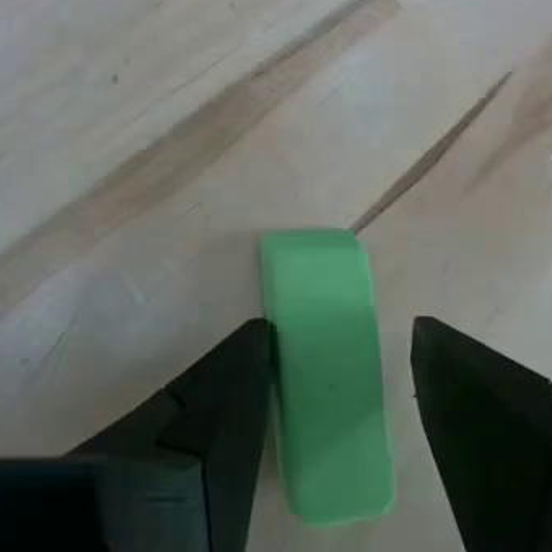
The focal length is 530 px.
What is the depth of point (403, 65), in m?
0.14
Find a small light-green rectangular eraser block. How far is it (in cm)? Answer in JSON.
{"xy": [319, 292], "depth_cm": 10.0}
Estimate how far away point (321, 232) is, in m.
0.11
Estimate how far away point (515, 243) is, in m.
0.13
